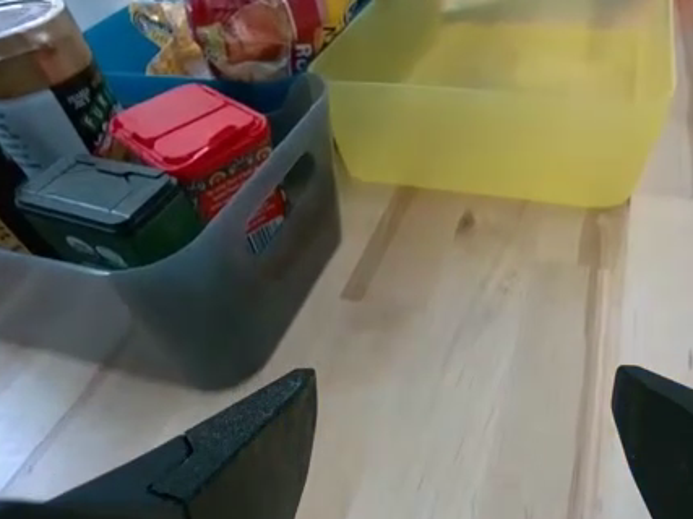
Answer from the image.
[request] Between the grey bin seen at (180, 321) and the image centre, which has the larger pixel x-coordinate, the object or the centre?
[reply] the centre
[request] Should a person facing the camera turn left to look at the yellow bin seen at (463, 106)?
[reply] yes
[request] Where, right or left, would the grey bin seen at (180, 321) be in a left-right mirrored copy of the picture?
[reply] right
